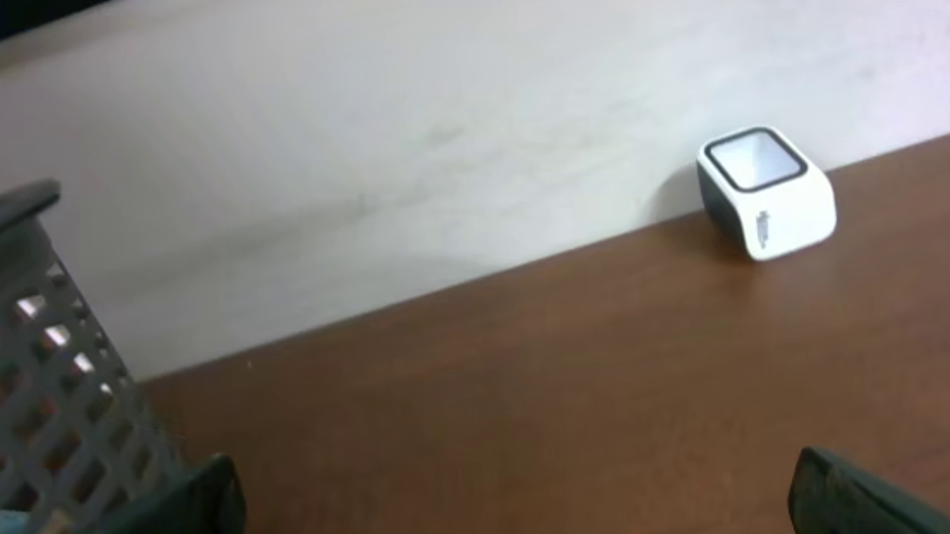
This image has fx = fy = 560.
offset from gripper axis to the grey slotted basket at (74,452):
left: 0.240 meters and down: 0.140 meters
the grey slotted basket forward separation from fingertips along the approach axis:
0.156 meters
